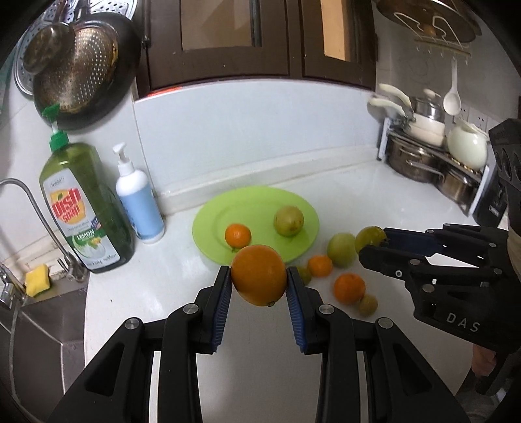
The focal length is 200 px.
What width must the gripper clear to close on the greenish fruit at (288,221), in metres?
0.048 metres
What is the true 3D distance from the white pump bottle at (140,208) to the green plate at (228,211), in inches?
6.7 inches
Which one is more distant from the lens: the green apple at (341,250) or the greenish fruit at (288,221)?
The greenish fruit
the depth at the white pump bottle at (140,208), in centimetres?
28.9 centimetres
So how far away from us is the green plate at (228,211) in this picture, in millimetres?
393 millimetres
